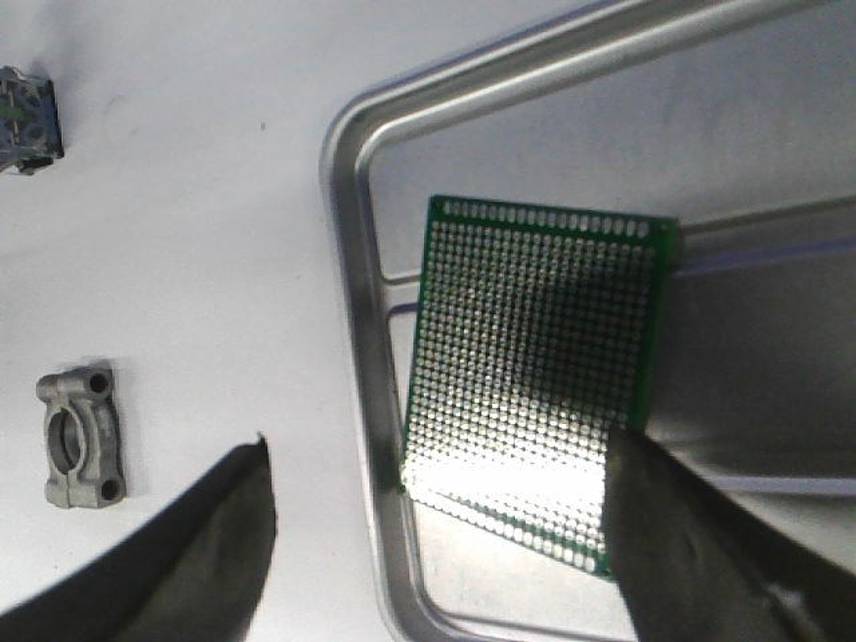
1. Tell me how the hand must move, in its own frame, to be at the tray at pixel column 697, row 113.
2.0 inches right, then 2.4 inches up, then 1.5 inches forward.
